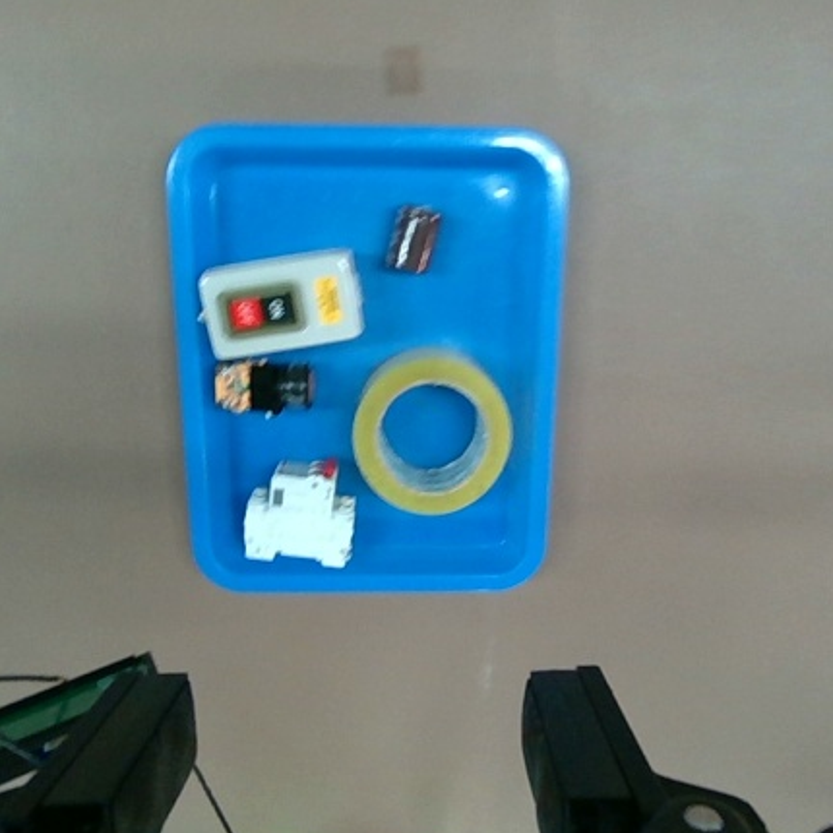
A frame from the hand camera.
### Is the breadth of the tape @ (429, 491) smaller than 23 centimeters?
Yes

